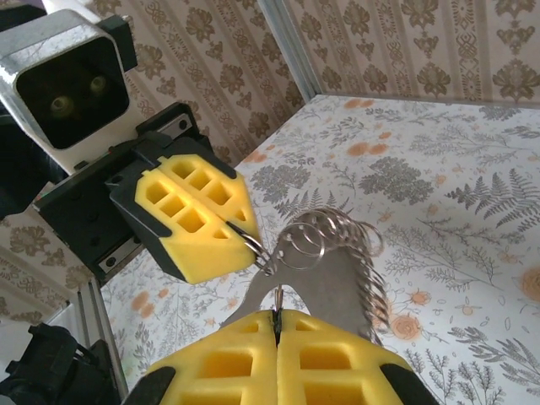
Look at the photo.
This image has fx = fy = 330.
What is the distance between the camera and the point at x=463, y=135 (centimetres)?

52 centimetres from the camera.

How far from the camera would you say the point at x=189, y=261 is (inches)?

Roughly 6 inches from the viewpoint.

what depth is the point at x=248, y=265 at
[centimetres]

I'd estimate 15 centimetres.

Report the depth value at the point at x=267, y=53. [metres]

The depth is 0.83 metres.

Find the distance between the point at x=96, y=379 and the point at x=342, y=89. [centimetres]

About 80 centimetres.

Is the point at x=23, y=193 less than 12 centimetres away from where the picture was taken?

No.

